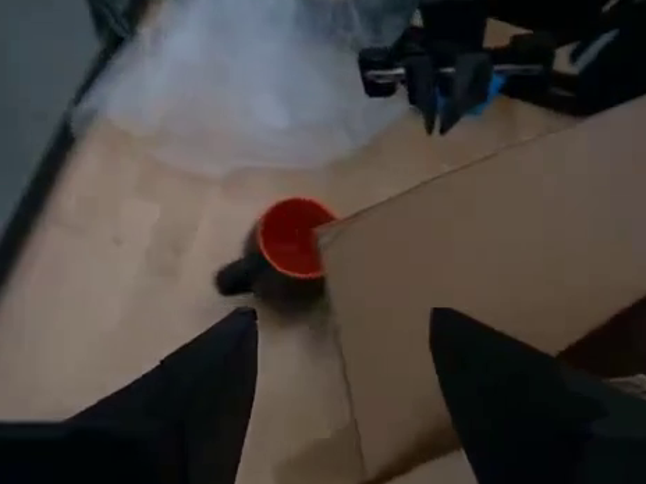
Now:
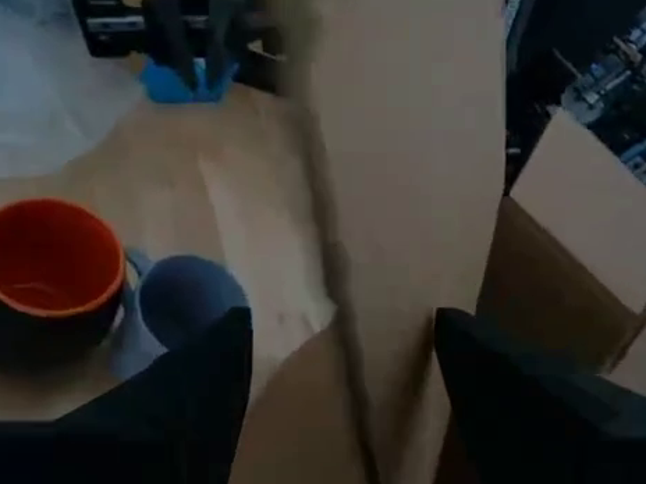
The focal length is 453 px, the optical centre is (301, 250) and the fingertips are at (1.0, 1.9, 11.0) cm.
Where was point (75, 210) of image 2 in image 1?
[318, 207]
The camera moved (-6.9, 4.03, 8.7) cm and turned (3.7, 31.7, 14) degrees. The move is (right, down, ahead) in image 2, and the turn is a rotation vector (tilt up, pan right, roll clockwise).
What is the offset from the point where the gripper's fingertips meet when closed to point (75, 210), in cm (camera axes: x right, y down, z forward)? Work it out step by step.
Same point in image 1: (318, 207)
Lens distortion: small
Corrected for the turn = (318, 207) rotated by (-3.7, -31.7, -14) degrees = (38, 264)
Disparity in y = 264 - 210 = 54 px
Pixels from centre = 264 - 250 = 14 px
Depth = (focal length * move down - pixels from centre * move ahead) / disparity = (453 * 4.03 - 14 * 8.7) / 54 = (1825.59 - 121.8) / 54 = 1703.79 / 54 = 31.6 cm
Right of the camera = (x - centre x) * depth / focal length = (75 - 301) * 31.6 / 453 = -15.8 cm
Down from the camera = (y - centre y) * depth / focal length = (210 - 250) * 31.6 / 453 = -2.8 cm
Offset = (right, down, depth) - fingertips = (-15.8, -2.8, 31.6) - (1.0, 1.9, 11.0) = (-16.8, -4.7, 20.6) cm
Between the fingers? no
